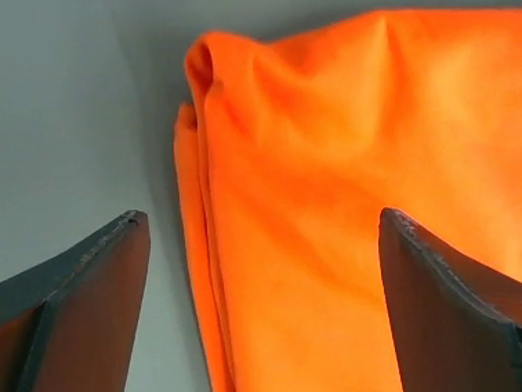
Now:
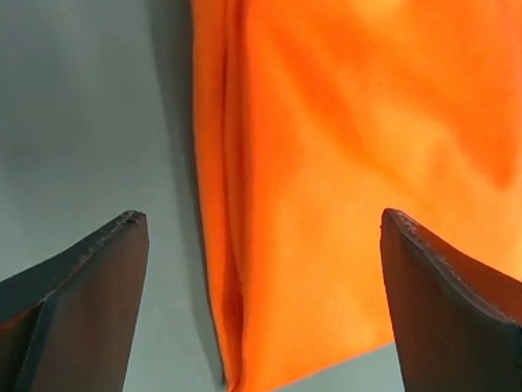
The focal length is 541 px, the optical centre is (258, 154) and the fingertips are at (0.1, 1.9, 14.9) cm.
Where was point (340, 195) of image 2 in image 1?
[324, 320]
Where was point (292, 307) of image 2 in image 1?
out of view
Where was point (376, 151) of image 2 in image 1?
[354, 280]
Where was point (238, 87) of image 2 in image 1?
[215, 236]
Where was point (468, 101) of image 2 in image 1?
[449, 226]
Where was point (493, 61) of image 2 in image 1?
[471, 187]
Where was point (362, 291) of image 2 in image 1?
out of view
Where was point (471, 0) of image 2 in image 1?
[439, 137]
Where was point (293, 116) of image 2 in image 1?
[266, 257]
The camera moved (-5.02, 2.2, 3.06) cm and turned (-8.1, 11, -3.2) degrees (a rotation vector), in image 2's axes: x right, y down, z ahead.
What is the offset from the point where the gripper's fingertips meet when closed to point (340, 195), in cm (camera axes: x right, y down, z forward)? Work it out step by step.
Same point in image 1: (324, 320)
Lens distortion: small
Without the rotation = (324, 320) rotated by (8.1, -11, 3.2) degrees = (212, 239)
Disparity in x = 212 - 340 = -128 px
Pixels from centre = 212 - 258 = -46 px
Depth = (focal length * move right - pixels from centre * move ahead) / disparity = (541 * (-5.02) - (-46) * 3.06) / (-128) = (-2715.82 - (-140.76)) / (-128) = -2575.06 / (-128) = 20.1 cm
Right of the camera = (x - centre x) * depth / focal length = (340 - 258) * 20.1 / 541 = 3.0 cm
Down from the camera = (y - centre y) * depth / focal length = (195 - 154) * 20.1 / 541 = 1.5 cm
From the fingertips = (right, down, depth) - fingertips = (3.0, 1.5, 20.1) - (0.1, 1.9, 14.9) = (2.9, -0.4, 5.2) cm
Between the fingers? no
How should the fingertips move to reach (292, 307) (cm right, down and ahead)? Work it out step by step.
Same point in image 1: out of view, so can't triangulate
Depth by eye ~ 20.3 cm
Right of the camera = (x - centre x) * depth / focal length = (292 - 258) * 20.3 / 541 = 1.3 cm
Down from the camera = (y - centre y) * depth / focal length = (307 - 154) * 20.3 / 541 = 5.7 cm
From the fingertips = (right, down, depth) - fingertips = (1.3, 5.7, 20.3) - (0.1, 1.9, 14.9) = (1.2, 3.8, 5.4) cm
Between the fingers? no
